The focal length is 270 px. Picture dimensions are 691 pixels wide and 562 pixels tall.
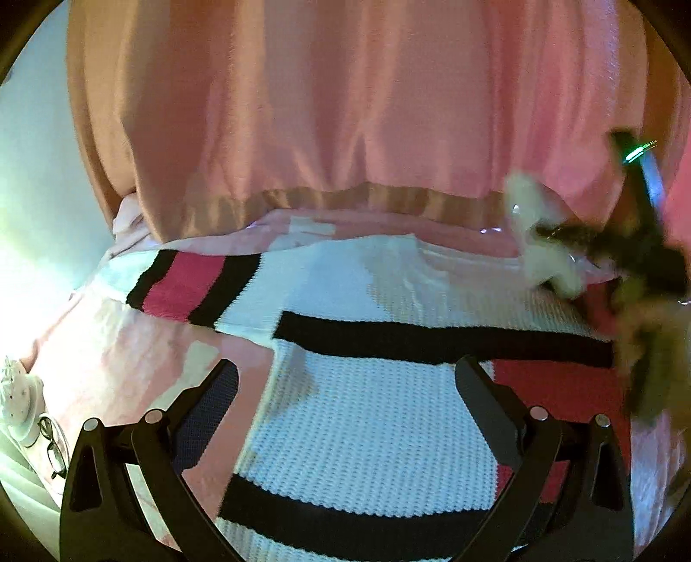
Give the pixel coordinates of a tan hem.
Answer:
(369,196)

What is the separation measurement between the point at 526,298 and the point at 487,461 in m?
0.231

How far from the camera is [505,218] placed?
1.304 ft

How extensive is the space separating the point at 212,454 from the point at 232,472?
3.2 cm

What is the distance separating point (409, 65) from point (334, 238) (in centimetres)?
28.0

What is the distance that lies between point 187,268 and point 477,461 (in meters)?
0.443

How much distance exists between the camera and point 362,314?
299 mm

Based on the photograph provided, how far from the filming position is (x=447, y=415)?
20.9 centimetres

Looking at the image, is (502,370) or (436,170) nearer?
(502,370)

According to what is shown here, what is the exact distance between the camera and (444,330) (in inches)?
11.02

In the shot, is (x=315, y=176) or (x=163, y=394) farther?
(x=315, y=176)

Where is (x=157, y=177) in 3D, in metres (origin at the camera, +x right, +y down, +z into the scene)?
(-0.278, -0.158, 0.299)

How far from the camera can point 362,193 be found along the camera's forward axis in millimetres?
397

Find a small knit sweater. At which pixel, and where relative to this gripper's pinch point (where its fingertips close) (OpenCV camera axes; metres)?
[372,424], offset (0.023, 0.086, 0.078)

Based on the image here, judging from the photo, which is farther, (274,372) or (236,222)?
(236,222)

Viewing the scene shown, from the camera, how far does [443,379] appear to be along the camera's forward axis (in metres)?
0.237

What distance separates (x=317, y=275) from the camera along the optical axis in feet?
1.126

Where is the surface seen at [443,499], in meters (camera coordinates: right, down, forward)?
(0.080, 0.174, 0.152)

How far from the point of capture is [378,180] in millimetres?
376
